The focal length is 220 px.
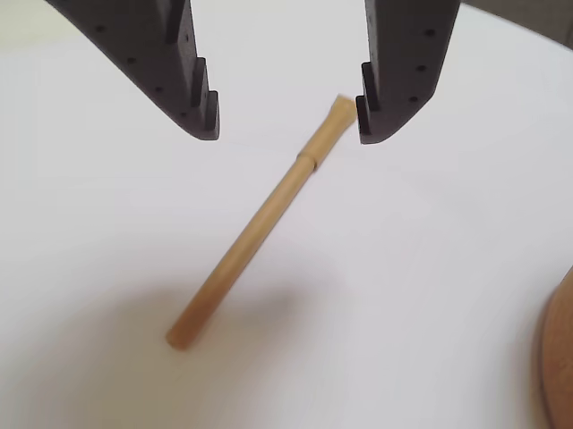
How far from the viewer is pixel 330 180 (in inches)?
8.41

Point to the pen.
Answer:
(264, 219)

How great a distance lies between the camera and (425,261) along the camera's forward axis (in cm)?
20.0

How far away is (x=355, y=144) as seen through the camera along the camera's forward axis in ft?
0.726

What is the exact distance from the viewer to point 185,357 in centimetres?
18.2

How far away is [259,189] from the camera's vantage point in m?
0.210

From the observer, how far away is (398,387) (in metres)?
0.180
